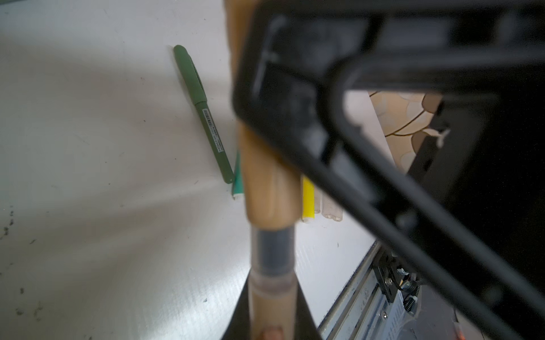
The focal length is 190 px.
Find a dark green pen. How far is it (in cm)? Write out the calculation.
Pixel: (184, 61)
Edge pixels: (178, 45), (232, 181)
Apparent span = √((232 - 178)² + (181 - 45)²) = 146 px
Actual span ≈ 13.6 cm
Distance from the camera = focal length · actual span / apparent span = 190 · 13.6 / 146 = 17.7 cm
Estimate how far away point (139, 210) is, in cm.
13.8
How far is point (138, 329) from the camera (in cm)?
12.2
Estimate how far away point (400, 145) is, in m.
0.62
